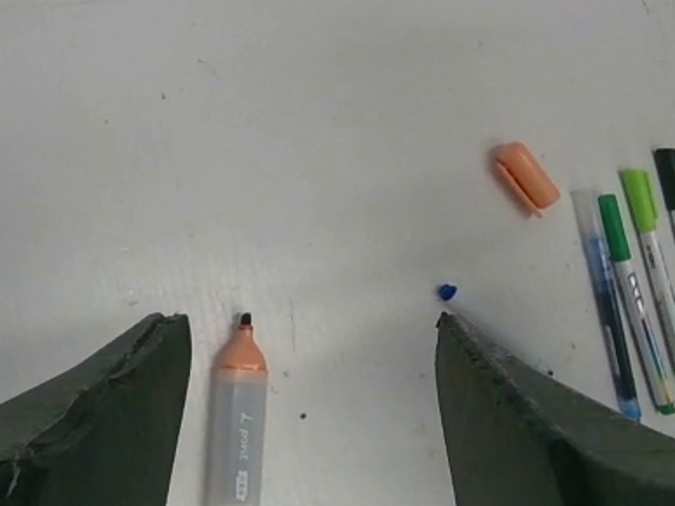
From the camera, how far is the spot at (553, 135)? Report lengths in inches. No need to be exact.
17 inches

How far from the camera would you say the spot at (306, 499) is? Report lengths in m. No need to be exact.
0.33 metres

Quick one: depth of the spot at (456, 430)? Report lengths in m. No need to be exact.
0.13 metres

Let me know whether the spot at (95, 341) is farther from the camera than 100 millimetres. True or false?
True

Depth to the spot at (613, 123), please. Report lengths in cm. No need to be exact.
45 centimetres

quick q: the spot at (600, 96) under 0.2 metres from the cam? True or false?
False

